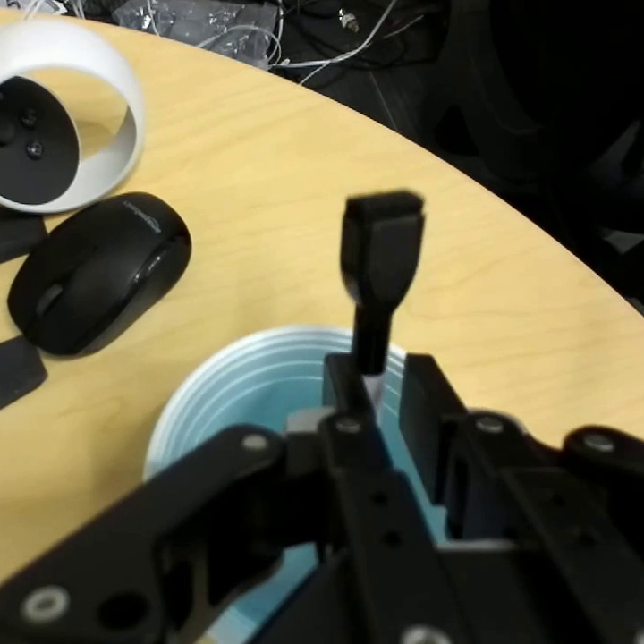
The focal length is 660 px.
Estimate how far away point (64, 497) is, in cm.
29.2
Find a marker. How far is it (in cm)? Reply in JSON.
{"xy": [382, 249], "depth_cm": 14.9}
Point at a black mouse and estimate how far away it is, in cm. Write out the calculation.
Location: (97, 269)
Edges: (25, 337), (171, 206)
Size in the image = √((171 − 25)² + (337 − 206)²) = 196 px
True size ≈ 9.3 cm
Distance from the camera = focal length × true size / size in the image = 660 × 9.3 / 196 = 31.3 cm
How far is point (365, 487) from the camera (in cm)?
9.9
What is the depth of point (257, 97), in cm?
38.6
